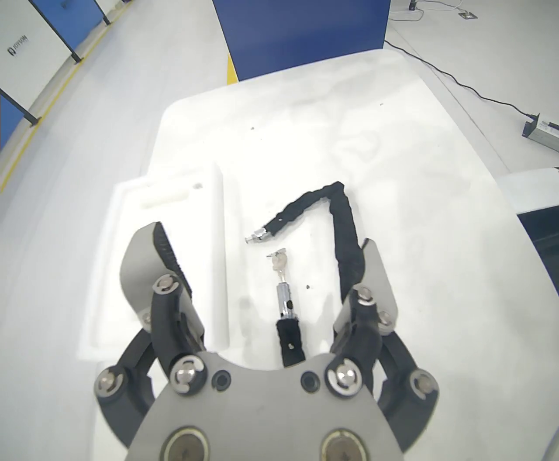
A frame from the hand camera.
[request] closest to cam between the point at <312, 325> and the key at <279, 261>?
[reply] It looks like the point at <312, 325> is nearer.
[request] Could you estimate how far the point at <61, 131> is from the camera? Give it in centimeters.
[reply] Maybe 194.5 cm.
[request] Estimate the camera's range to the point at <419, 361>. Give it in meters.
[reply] 0.212 m, roughly.
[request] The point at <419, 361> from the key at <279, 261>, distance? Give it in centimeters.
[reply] Best guess: 19.3 cm.
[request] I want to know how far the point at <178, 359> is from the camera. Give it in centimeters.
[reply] Looks like 6.7 cm.
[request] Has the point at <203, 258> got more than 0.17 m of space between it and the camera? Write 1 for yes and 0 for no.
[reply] 1
